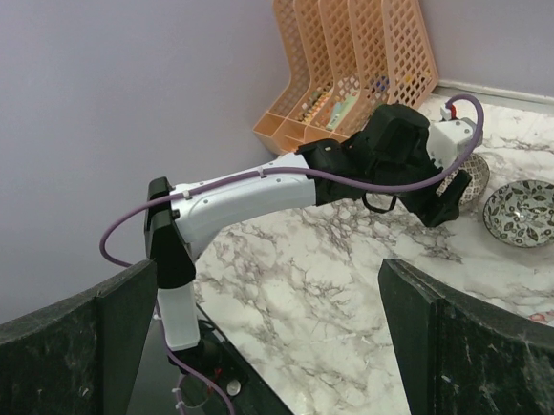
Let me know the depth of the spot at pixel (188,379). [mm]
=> Roughly 787 millimetres.
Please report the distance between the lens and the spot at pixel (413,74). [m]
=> That's 0.783 metres.
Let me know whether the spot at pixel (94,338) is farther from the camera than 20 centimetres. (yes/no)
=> no
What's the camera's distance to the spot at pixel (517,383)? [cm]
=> 6.1 centimetres or so.
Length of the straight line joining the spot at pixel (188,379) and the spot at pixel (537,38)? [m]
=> Around 0.912 metres.
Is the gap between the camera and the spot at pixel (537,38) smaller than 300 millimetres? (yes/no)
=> no
